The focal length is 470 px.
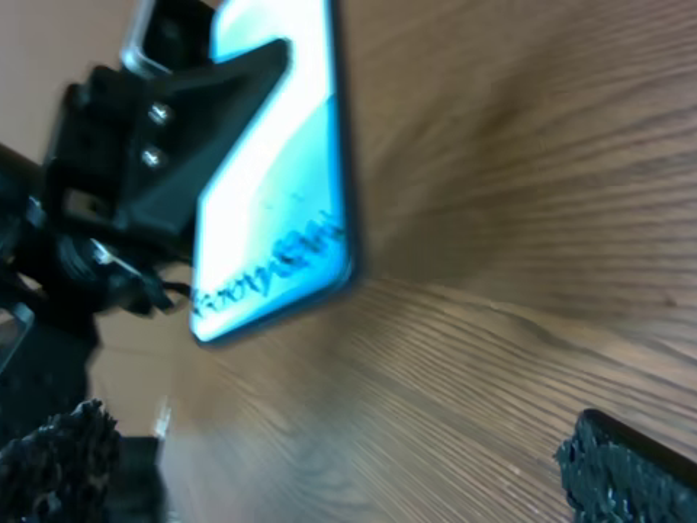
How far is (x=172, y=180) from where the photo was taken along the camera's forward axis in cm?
16.6

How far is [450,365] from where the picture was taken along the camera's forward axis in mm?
298

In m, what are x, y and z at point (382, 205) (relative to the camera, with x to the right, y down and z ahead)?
(0.028, -0.046, 0.388)

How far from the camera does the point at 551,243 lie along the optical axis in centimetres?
25.2

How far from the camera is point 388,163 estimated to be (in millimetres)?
390

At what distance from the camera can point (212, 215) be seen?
0.163m

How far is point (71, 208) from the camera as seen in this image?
0.174m

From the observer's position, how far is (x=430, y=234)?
1.092 feet

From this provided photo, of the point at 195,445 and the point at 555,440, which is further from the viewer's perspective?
the point at 195,445

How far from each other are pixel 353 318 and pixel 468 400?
0.138 meters

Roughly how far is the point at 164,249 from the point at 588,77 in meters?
0.230

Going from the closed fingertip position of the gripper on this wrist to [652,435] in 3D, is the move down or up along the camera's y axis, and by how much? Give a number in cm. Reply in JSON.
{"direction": "down", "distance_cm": 3.9}

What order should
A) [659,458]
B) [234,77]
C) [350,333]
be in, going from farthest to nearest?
[350,333] → [234,77] → [659,458]

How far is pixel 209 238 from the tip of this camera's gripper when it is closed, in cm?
9.1

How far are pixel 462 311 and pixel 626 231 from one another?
10.7 cm

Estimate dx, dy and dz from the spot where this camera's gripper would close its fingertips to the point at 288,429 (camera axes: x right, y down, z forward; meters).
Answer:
(-0.059, 0.131, 0.369)

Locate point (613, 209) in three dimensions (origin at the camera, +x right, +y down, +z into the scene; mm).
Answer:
(128, -25, 227)

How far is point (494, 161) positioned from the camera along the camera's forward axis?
0.295 meters

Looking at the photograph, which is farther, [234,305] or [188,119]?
[188,119]

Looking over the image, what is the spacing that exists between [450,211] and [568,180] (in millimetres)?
85

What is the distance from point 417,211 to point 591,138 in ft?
0.437

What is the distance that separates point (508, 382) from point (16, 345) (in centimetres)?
25.0

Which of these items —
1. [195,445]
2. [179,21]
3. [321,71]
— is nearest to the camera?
[321,71]

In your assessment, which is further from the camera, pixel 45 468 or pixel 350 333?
pixel 350 333

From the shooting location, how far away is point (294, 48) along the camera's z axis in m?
0.154

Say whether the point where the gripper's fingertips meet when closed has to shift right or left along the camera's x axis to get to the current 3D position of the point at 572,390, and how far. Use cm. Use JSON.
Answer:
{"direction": "right", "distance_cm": 11.0}

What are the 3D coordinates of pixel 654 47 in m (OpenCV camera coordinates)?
(0.146, -0.102, 0.223)
